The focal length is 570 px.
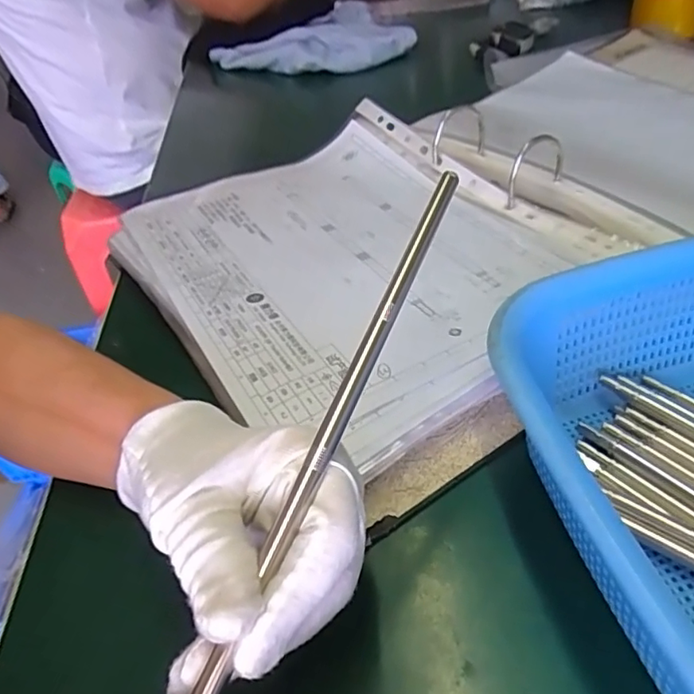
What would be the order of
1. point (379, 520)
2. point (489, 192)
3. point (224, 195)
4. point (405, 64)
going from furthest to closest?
point (405, 64), point (224, 195), point (489, 192), point (379, 520)

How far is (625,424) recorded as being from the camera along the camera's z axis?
0.830 feet

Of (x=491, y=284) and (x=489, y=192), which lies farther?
(x=489, y=192)

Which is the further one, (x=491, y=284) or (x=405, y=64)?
(x=405, y=64)

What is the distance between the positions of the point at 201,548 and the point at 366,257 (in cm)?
25.4

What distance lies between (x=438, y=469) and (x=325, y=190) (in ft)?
0.913

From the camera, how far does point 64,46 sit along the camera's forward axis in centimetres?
97.6

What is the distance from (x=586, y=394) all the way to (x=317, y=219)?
23.9cm

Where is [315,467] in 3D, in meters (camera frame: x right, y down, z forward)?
(-0.010, 0.040, 0.184)

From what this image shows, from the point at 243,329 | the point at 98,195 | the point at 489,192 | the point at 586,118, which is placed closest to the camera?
the point at 243,329

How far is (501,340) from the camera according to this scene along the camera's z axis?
227 mm

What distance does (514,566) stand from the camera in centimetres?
23.3

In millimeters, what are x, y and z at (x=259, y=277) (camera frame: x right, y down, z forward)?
(-53, -42, 381)

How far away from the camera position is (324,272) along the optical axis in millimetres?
378

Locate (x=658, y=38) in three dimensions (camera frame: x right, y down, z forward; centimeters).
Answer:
(35.5, -34.6, 64.6)

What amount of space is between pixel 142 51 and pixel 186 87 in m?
0.205

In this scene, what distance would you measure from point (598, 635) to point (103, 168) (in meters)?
1.119

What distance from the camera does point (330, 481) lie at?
186 mm

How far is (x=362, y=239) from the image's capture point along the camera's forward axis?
0.404 m

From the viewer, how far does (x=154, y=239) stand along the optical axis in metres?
0.425

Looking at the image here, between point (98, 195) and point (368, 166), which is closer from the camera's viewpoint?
point (368, 166)

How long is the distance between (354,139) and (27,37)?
2.319ft

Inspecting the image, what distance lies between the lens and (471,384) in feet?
0.902
